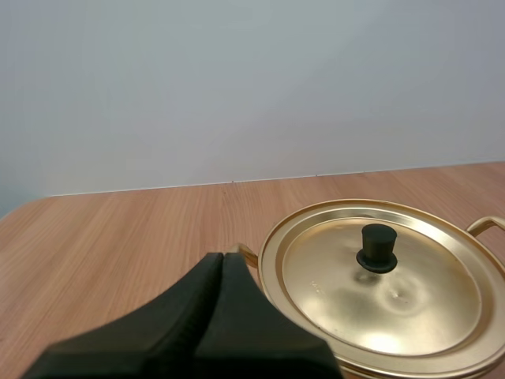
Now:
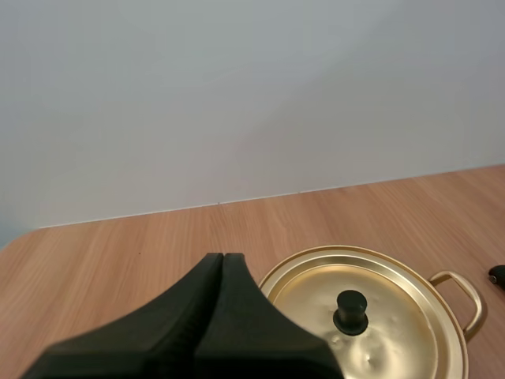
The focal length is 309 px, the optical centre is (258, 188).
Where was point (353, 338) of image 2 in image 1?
[380, 275]
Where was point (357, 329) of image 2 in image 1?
[385, 266]
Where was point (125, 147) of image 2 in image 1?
[143, 112]
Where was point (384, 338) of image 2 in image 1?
[416, 278]
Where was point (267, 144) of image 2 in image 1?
[285, 118]
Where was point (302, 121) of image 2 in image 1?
[323, 96]
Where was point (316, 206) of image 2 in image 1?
[335, 187]
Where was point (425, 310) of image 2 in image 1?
[463, 259]
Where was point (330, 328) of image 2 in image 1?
[353, 266]
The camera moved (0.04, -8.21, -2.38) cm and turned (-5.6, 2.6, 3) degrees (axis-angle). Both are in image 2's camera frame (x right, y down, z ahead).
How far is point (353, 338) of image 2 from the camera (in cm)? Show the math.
In image 1: (380, 275)
Lens distortion: small
Without the rotation = (380, 275) rotated by (5.6, -2.6, -3) degrees = (365, 236)
Disparity in y = 236 - 338 = -102 px
Pixels from centre = 236 - 188 = 48 px
Depth = (focal length * move down - pixels from centre * move ahead) / disparity = (309 * (-8.21) - 48 * (-2.38)) / (-102) = (-2536.89 - (-114.24)) / (-102) = -2422.65 / (-102) = 23.8 cm
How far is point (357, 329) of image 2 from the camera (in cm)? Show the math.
In image 1: (385, 266)
Lens distortion: small
Without the rotation = (385, 266) rotated by (5.6, -2.6, -3) degrees = (370, 227)
Disparity in y = 227 - 329 = -102 px
Pixels from centre = 227 - 188 = 39 px
Depth = (focal length * move down - pixels from centre * move ahead) / disparity = (309 * (-8.21) - 39 * (-2.38)) / (-102) = (-2536.89 - (-92.82)) / (-102) = -2444.07 / (-102) = 24.0 cm
